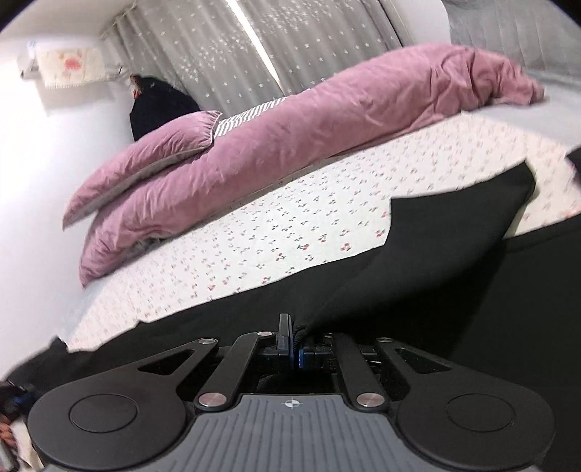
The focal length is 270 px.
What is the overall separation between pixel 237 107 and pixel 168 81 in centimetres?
76.5

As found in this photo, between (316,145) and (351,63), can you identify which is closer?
(316,145)

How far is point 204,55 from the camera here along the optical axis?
1822 millimetres

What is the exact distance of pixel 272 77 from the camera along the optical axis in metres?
1.939

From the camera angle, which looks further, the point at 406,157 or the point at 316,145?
the point at 316,145

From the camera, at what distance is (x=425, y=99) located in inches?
22.19

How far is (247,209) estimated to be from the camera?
0.638 m

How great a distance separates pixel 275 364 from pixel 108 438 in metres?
0.067

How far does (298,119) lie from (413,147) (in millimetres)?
281

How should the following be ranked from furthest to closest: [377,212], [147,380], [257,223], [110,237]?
[110,237] > [257,223] > [377,212] > [147,380]

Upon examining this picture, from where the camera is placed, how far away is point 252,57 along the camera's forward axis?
1841 millimetres

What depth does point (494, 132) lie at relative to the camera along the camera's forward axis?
399 mm

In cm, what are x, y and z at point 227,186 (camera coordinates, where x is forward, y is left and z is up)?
(66.1, 16.4, 18.5)

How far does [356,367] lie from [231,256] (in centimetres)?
41.0

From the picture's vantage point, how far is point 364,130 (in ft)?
1.986

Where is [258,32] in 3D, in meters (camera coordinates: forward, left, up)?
(1.696, 0.290, 1.896)

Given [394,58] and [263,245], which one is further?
[394,58]

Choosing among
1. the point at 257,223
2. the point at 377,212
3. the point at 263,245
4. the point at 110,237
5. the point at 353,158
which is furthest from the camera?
the point at 110,237

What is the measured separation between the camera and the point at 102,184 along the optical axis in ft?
2.365

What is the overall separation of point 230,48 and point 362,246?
2.401 metres

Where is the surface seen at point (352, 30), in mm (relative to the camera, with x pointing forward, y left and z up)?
(1616, -479, 1869)

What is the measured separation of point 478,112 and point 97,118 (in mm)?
2489

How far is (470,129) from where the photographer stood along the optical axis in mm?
454
